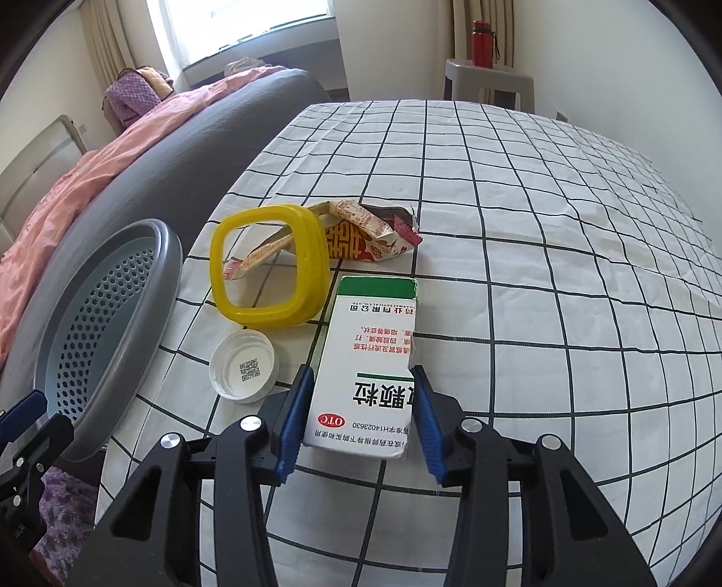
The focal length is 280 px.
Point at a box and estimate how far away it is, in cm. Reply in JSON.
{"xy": [362, 400], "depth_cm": 9.8}
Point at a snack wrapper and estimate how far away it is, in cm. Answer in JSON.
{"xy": [349, 235], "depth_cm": 16.1}
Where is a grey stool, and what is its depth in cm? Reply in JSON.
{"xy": [467, 80], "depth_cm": 61.2}
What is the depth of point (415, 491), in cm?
9.8
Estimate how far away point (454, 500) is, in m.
0.09
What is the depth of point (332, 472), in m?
0.11
